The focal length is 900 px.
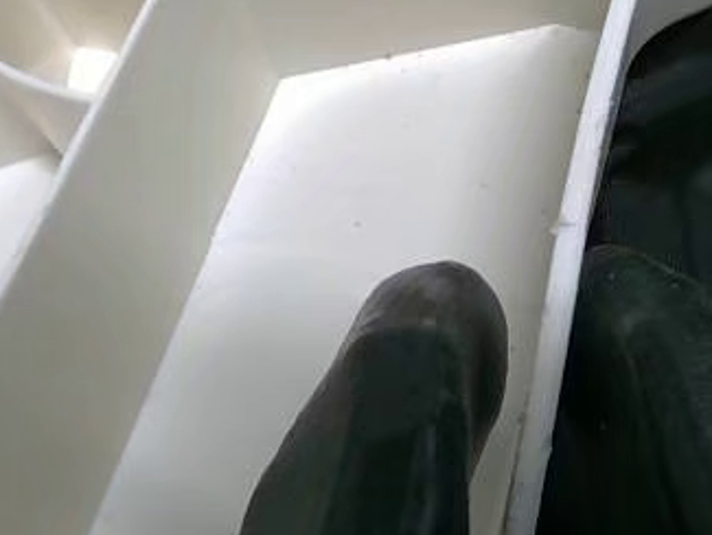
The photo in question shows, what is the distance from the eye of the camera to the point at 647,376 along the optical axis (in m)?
0.068

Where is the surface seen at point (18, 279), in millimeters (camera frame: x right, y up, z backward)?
(-41, -1, -115)

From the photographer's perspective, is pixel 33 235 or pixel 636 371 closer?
pixel 636 371

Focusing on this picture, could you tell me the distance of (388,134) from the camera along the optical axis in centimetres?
15.4

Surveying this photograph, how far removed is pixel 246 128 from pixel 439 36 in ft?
0.125

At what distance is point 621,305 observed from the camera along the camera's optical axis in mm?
77

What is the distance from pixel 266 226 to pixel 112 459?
0.143 ft

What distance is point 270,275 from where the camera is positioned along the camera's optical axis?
0.144 m

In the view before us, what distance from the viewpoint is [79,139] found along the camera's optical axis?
0.417 feet

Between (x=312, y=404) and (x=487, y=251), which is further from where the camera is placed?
(x=487, y=251)

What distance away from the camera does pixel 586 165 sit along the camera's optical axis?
107 mm

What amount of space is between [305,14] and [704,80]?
68mm

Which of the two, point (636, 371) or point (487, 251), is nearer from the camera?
point (636, 371)

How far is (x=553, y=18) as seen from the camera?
13.9 centimetres

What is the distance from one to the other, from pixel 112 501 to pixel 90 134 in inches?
2.04

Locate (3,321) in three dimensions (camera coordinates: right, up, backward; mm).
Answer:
(-42, -6, -113)

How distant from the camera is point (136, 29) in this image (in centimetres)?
13.5

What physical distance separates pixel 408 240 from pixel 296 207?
23 mm

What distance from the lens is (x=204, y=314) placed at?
145 millimetres

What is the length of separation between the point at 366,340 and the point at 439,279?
20mm

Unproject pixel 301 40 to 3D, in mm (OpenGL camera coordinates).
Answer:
(-9, 41, -161)
